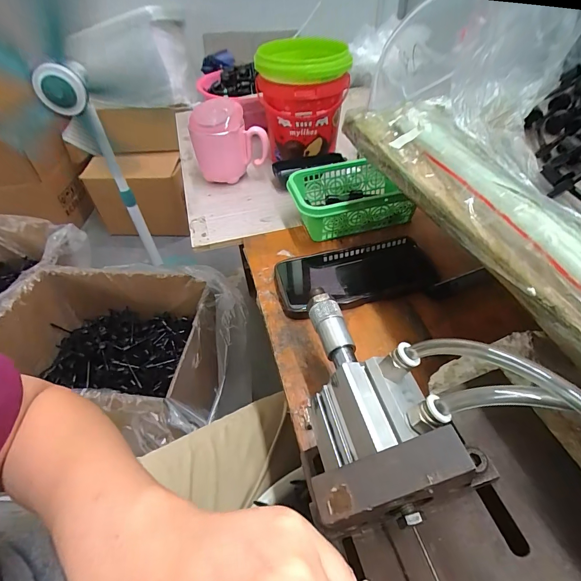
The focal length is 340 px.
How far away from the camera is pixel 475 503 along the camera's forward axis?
18.8cm

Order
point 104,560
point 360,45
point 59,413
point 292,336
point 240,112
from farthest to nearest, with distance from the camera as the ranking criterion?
point 360,45
point 240,112
point 292,336
point 59,413
point 104,560

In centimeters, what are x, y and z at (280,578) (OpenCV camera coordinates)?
(-0.3, 9.9, 11.6)

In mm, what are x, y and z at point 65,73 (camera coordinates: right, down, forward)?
(-513, -495, 772)

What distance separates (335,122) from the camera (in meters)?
0.514

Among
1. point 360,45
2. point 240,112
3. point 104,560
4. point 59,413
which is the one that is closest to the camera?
point 104,560

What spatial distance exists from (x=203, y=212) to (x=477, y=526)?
441mm

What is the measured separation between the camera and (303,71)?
1.424 feet

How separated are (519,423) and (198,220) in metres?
0.412

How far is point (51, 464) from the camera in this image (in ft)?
0.640

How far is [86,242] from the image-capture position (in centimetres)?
97.9

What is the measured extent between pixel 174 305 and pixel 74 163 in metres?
1.385

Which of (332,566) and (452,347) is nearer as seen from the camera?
(332,566)

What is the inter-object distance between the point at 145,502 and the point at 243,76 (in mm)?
651

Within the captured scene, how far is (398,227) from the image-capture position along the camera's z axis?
1.420 ft

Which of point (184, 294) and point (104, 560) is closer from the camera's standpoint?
point (104, 560)

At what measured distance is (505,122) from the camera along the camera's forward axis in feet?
0.845

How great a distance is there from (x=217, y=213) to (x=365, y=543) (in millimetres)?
407

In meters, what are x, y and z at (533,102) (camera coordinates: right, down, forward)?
(0.190, -0.147, 0.265)

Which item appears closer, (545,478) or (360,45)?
(545,478)

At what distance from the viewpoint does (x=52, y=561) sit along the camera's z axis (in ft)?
0.938

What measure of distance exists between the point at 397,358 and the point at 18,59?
42.22 inches

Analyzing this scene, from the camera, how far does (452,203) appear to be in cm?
22.7
